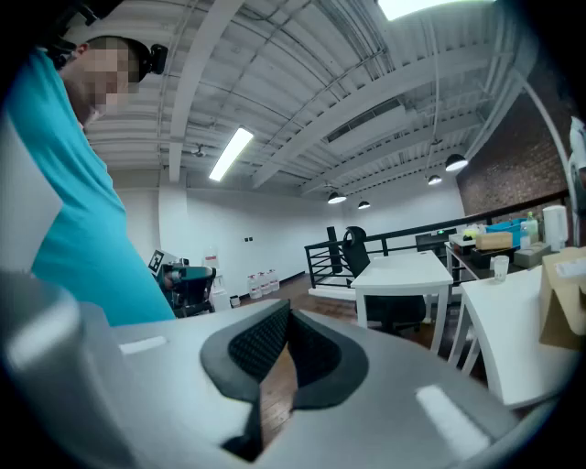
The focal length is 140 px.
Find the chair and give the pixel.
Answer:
(355, 249)

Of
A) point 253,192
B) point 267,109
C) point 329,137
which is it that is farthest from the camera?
point 253,192

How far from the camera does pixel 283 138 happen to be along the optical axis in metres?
2.463

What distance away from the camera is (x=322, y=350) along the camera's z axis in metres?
0.065

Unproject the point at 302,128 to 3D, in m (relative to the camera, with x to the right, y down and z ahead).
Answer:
(0.163, -1.936, 2.288)

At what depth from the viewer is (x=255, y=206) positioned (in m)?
3.536

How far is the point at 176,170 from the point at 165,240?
1.390m

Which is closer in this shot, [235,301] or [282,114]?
[282,114]

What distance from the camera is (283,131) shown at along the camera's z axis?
2.279m

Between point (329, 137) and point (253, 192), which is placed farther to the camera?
point (253, 192)

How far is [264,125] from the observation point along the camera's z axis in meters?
2.043

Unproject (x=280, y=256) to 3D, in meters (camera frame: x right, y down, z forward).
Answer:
(-0.373, 0.711, 3.808)

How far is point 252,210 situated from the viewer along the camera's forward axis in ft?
11.439

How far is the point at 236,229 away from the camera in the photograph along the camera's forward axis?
10.431 feet

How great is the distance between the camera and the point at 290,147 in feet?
8.401

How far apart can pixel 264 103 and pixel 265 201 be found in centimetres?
239.6

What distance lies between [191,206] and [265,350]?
11.225 feet

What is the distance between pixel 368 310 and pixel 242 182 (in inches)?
144.19
